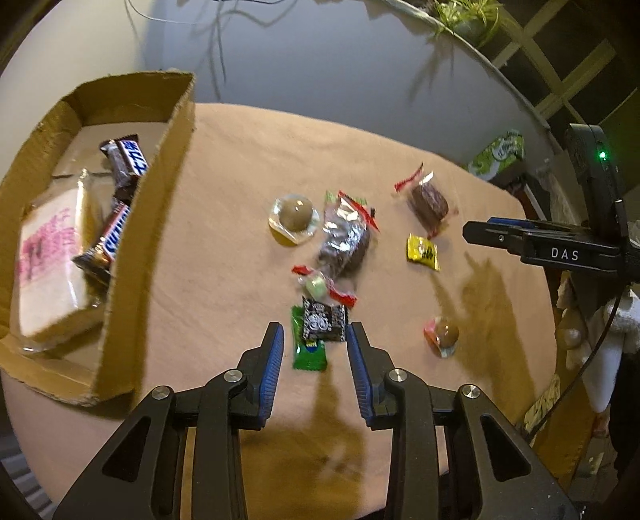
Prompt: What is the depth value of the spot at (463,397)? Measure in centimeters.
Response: Around 6.0 cm

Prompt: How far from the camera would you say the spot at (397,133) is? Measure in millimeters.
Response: Around 708 mm

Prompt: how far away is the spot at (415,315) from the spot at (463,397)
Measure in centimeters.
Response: Around 15.8 cm

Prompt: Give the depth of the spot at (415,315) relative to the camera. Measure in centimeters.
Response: Around 21.1 cm

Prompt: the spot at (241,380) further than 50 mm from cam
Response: Yes

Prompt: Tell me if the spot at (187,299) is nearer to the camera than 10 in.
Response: Yes

